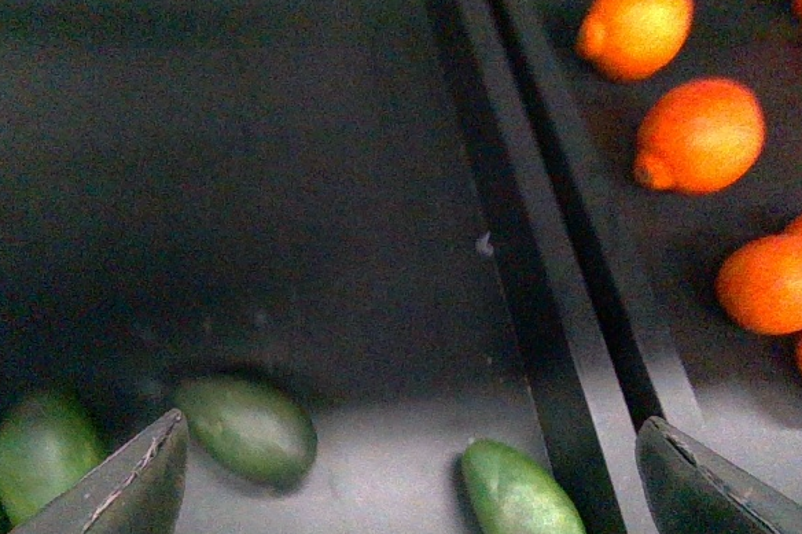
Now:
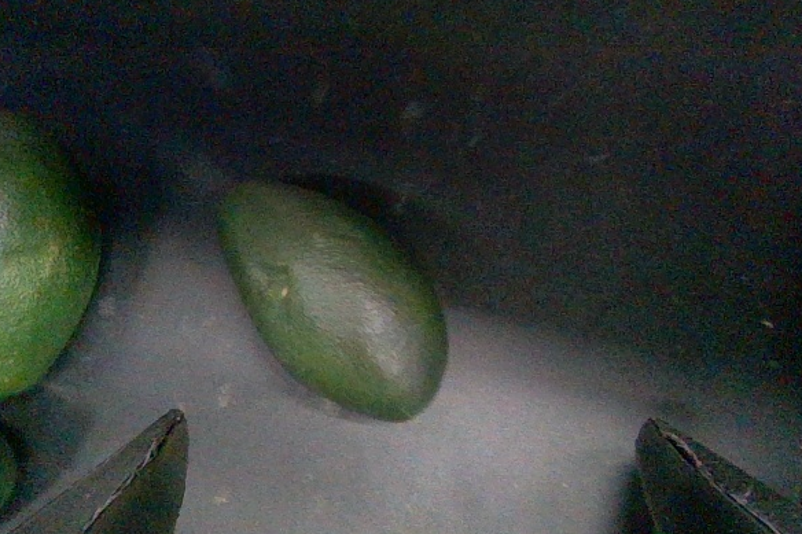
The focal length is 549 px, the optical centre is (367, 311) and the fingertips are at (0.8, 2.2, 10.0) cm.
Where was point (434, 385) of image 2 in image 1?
[314, 453]
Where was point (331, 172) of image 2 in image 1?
[227, 362]
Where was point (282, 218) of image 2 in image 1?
[209, 393]
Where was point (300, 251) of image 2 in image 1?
[222, 405]
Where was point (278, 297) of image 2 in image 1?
[218, 432]
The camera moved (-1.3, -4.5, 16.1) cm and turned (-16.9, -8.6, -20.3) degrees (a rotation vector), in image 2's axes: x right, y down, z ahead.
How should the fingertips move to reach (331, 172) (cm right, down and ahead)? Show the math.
Match in image 1: (227, 362)
Lens distortion: small
Corrected for the turn = (227, 362) rotated by (16.9, 8.6, 20.3) degrees = (328, 164)
Disparity in y = 164 − 172 = -8 px, too small to triangulate
Estimated depth ≈ 21.4 cm
Right of the camera = (x − centre x) × depth / focal length = (331 − 367) × 21.4 / 549 = -1.4 cm
Down from the camera = (y − centre y) × depth / focal length = (172 − 311) × 21.4 / 549 = -5.4 cm
Offset = (right, down, depth) − fingertips = (-1.4, -5.4, 21.4) − (0.8, 2.2, 10.0) = (-2.2, -7.6, 11.4) cm
Is that point where the fingertips would close? no
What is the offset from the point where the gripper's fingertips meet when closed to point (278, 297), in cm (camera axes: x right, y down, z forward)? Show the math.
Match in image 1: (218, 432)
Lens distortion: small
Corrected for the turn = (218, 432) rotated by (16.9, 8.6, 20.3) degrees = (300, 227)
Disparity in y = 227 − 297 = -70 px
Pixels from centre = 227 − 311 = -84 px
Depth = (focal length × move down − pixels from centre × move ahead) / disparity = (549 × (-4.5) − (-84) × 16.1) / (-70) = (-2470.5 − (-1352.4)) / (-70) = -1118.1 / (-70) = 16.0 cm
Right of the camera = (x − centre x) × depth / focal length = (278 − 367) × 16.0 / 549 = -2.6 cm
Down from the camera = (y − centre y) × depth / focal length = (297 − 311) × 16.0 / 549 = -0.4 cm
Offset = (right, down, depth) − fingertips = (-2.6, -0.4, 16.0) − (0.8, 2.2, 10.0) = (-3.4, -2.6, 6.0) cm
Is that point where the fingertips would close? no
